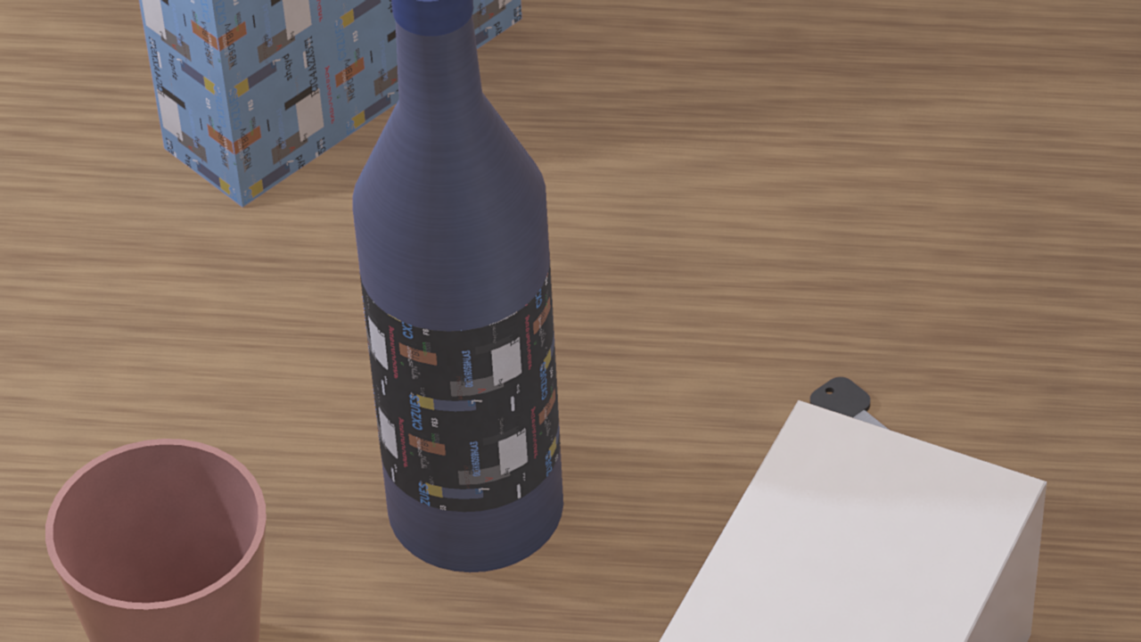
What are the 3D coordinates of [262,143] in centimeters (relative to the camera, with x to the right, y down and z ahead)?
(-14.3, -8.2, 157.6)

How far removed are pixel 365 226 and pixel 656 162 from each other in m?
0.315

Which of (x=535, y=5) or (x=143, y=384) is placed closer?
(x=143, y=384)

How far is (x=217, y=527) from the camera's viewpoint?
4.552 ft

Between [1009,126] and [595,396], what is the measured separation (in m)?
0.258

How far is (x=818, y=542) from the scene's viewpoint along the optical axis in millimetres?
1315

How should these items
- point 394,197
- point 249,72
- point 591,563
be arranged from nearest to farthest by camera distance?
point 394,197 < point 591,563 < point 249,72

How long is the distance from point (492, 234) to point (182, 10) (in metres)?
0.286

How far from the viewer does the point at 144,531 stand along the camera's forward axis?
4.570 ft

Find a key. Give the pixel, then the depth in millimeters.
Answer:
(844, 399), 1492 millimeters

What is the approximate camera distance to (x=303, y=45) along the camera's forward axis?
1.560 m

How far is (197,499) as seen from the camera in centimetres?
138.3

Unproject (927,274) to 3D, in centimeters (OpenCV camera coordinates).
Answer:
(16.2, -2.1, 154.7)

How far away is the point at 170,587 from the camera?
4.642 ft

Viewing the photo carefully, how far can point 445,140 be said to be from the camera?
1.281m

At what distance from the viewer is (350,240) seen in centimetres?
157.5

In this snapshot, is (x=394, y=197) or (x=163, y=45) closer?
(x=394, y=197)

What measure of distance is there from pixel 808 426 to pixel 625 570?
4.90 inches
